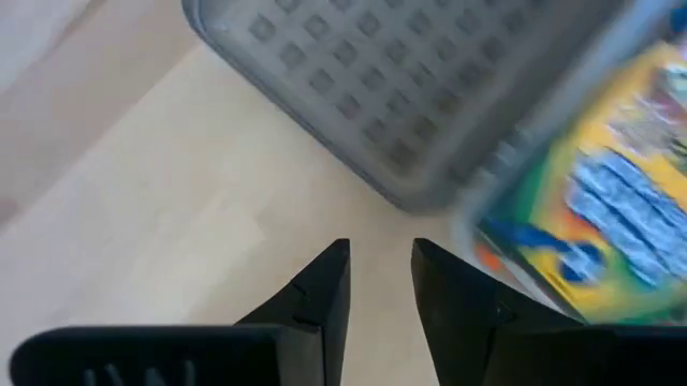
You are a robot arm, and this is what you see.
In this image, is the point at (340,187) over 400 mm away from the camera?
no
How far into the scene is the point at (120,177), counting from the camera? (Unit: mm) Use a full sentence.
From where the picture was taken, the point at (120,177) is about 170 mm away.
Seen from the camera, which is farther off, the point at (414,225) or the point at (439,253)? Use a full sentence.
Between the point at (414,225) and the point at (439,253), the one lying at greater depth is the point at (414,225).
How far into the scene is the point at (452,85), counting from the camera? (Unit: mm) Use a full sentence.
From the lens, the point at (452,85) is about 169 mm away.
